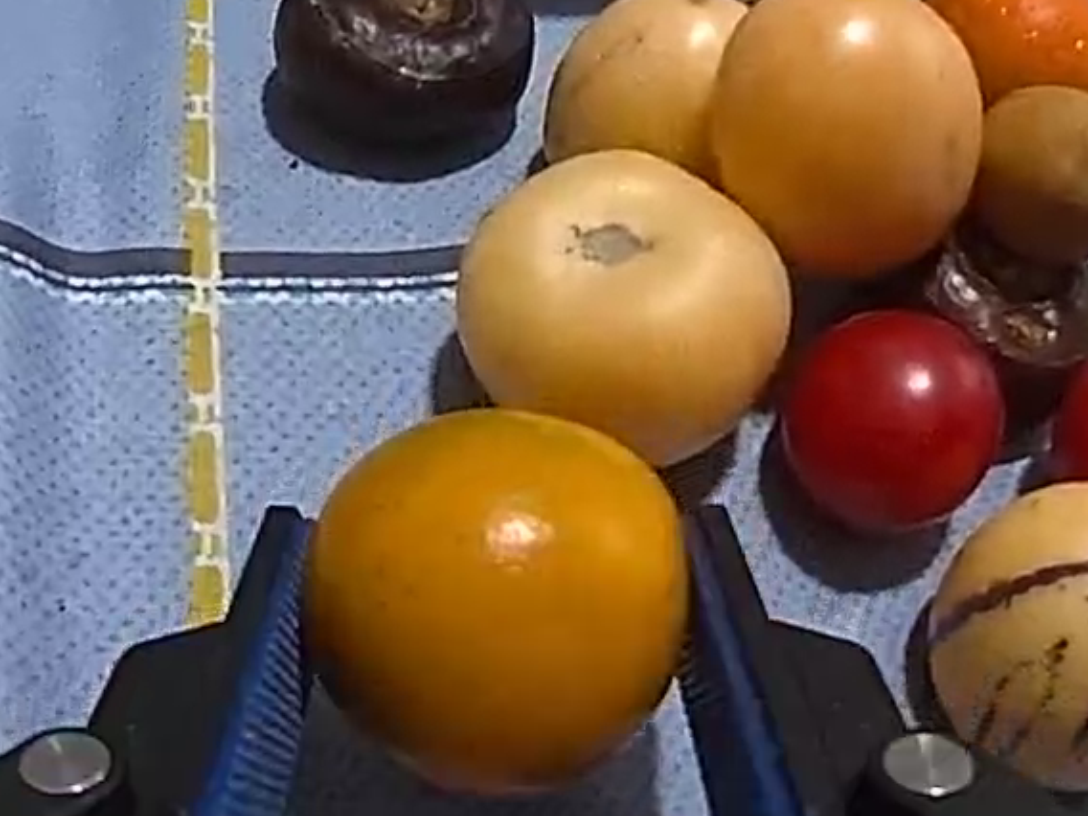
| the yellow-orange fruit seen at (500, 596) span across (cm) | 3.5 |
